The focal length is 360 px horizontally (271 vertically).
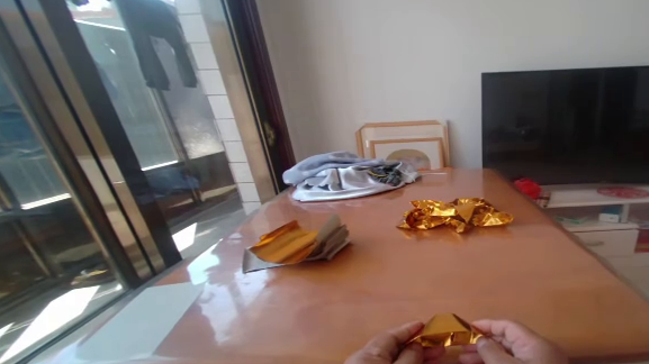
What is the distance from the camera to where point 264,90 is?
1.759m

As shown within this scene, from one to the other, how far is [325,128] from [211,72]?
576 millimetres

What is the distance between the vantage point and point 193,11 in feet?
5.582

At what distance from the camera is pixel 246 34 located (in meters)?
1.671

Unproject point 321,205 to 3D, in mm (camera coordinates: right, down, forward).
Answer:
(-3, 117, 1368)

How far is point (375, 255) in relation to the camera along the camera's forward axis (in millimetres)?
700

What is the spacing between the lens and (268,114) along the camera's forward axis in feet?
5.862

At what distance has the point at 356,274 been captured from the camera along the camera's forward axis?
633mm

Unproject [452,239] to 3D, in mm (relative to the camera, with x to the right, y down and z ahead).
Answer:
(276, 167, 740)

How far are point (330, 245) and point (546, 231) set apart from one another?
0.460 meters

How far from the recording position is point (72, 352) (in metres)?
1.208

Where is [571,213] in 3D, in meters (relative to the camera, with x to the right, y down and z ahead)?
(1.181, 0.195, 1.486)

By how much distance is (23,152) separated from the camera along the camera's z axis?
7.213 ft

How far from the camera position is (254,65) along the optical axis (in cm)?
168.8
